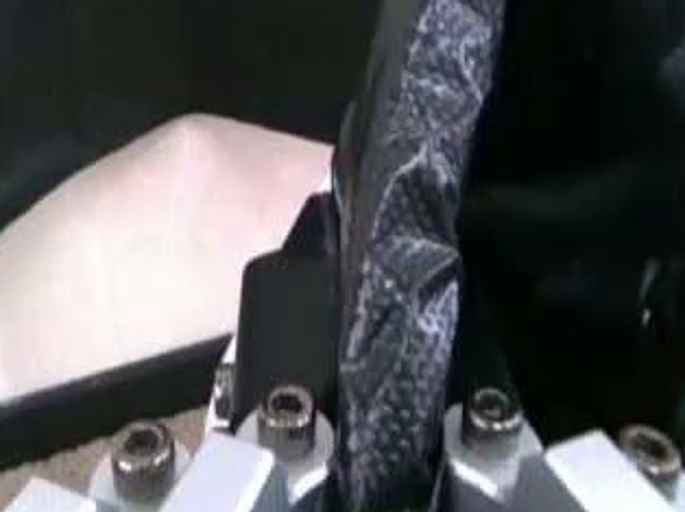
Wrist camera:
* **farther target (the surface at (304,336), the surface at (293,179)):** The surface at (293,179).
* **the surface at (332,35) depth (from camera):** 17.5 inches.
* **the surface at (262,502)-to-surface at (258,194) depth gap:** 17.9 inches.
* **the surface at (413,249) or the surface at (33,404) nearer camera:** The surface at (413,249).
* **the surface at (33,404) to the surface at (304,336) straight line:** 18.8 inches.
